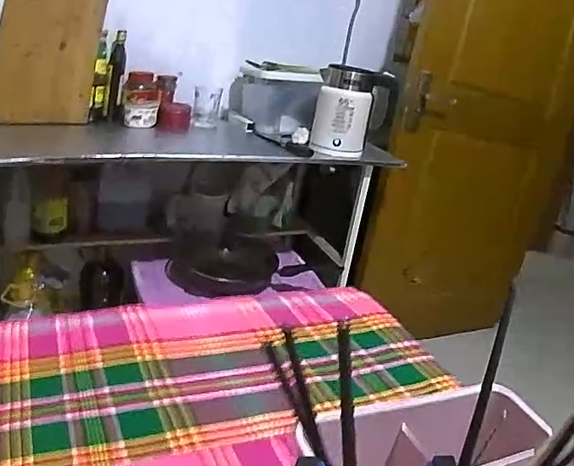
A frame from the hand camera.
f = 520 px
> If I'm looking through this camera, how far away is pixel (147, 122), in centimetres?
I'd say 143.9 centimetres.
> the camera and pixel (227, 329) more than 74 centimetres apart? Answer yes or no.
No
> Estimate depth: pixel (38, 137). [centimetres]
I'd estimate 122.8 centimetres.
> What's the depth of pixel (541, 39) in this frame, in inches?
Pixel (541, 39) sits about 62.8 inches away.
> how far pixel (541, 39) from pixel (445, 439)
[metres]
Roughly 1.720 metres.
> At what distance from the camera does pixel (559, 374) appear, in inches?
I'd say 73.9 inches.
